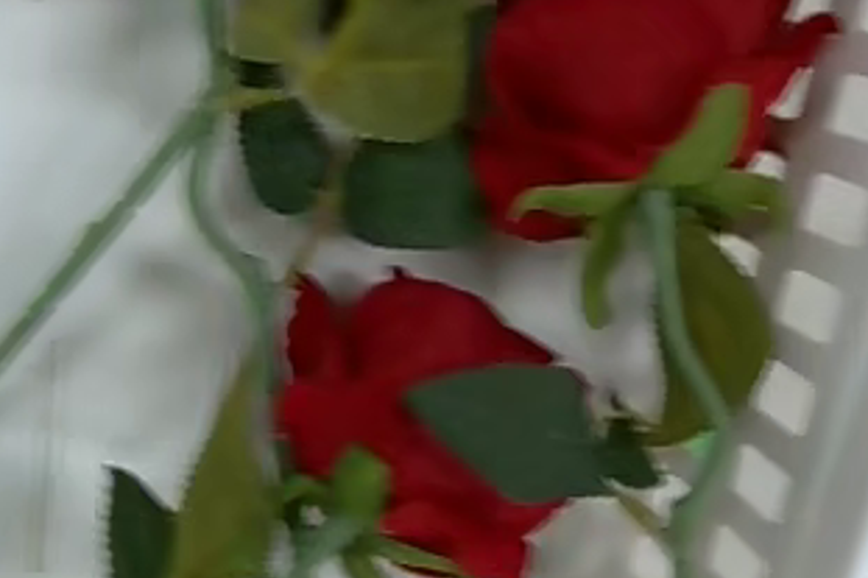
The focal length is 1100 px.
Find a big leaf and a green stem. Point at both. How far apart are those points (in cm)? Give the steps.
Big leaf: at (227, 517), depth ≈ 26.5 cm
Green stem: at (660, 219), depth ≈ 24.8 cm
Offset across the image ≈ 12.3 cm
Depth offset = 26.5 − 24.8 = 1.7 cm
Straight-line distance = √(offset across the image² + depth offset²) = √(12.3² + 1.7²) = 12.4 cm
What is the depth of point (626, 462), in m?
0.250
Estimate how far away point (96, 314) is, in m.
0.303
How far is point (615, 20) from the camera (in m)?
0.231
